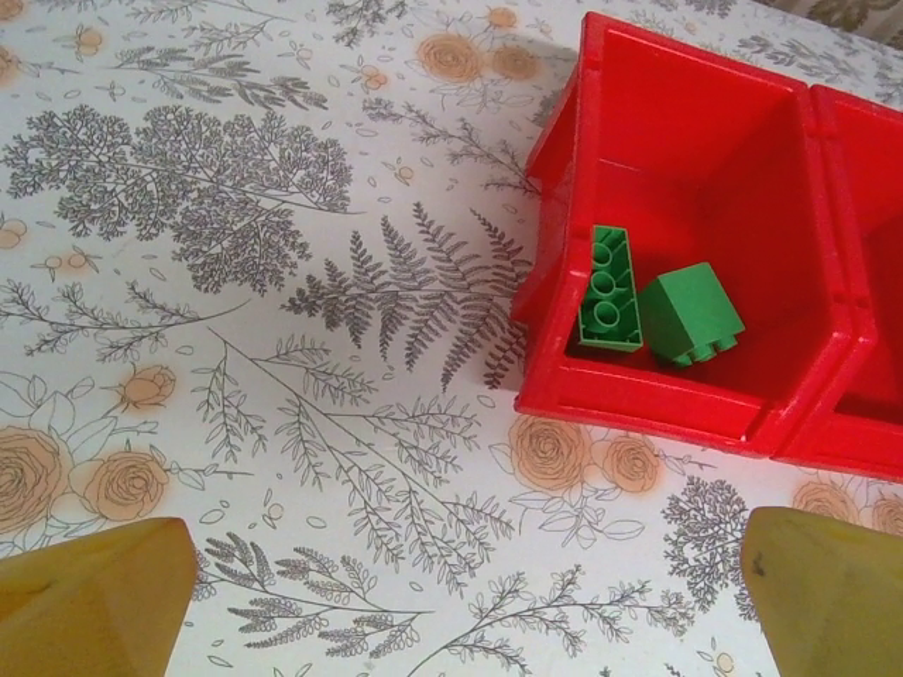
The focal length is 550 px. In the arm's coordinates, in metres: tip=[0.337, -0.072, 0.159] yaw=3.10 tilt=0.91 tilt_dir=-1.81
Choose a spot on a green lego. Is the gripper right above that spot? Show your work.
Green lego: at (692, 323)
Where the gripper would land: (380, 571)
Error right in the picture: about 0.135 m
Error up in the picture: about 0.105 m
Picture right, in the arm's axes = (cos(yaw), sin(yaw)) = (cos(3.10), sin(3.10)) = (-0.999, 0.042)
Picture up, in the arm's axes = (-sin(yaw), cos(yaw)) = (-0.042, -0.999)
Move = error right * picture right + error up * picture up = 0.135 * (-0.999, 0.042) + 0.105 * (-0.042, -0.999) = (-0.139, -0.099) m
Goal = tip + move = (0.337, -0.072) + (-0.139, -0.099) = (0.198, -0.171) m
Length of the move = sqrt((-0.139)^2 + (-0.099)^2) = 0.171 m
Lined up (within 0.02 m)? 0.171 >= 0.02, so no
